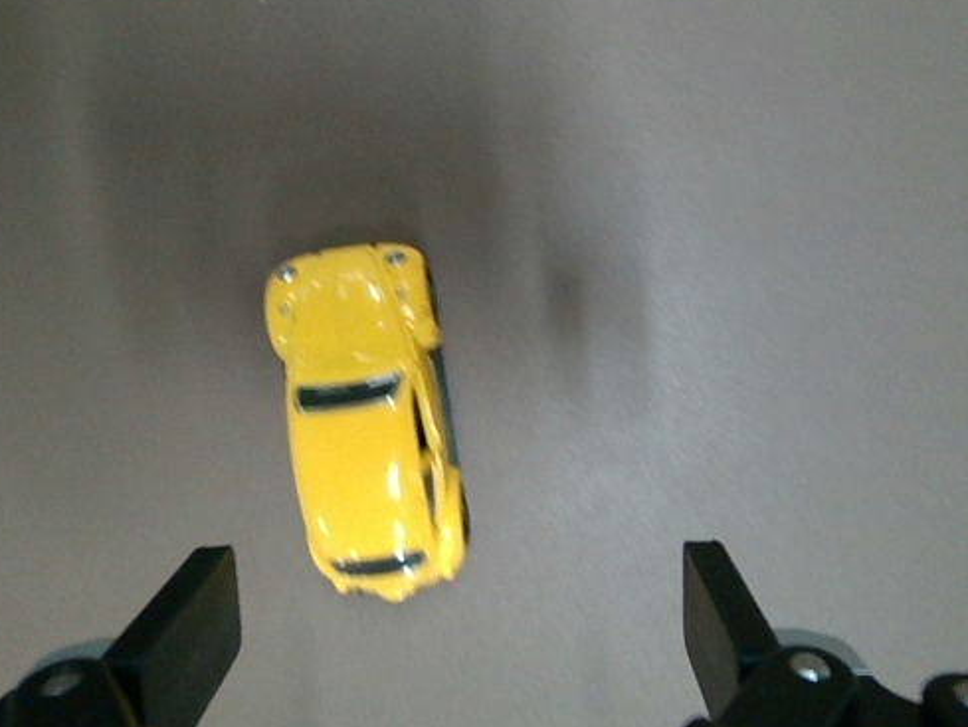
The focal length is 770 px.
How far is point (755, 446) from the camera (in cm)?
23.4
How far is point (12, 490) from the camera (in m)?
0.24
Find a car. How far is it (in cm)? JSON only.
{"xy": [353, 310], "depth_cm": 20.0}
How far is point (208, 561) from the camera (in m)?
0.14
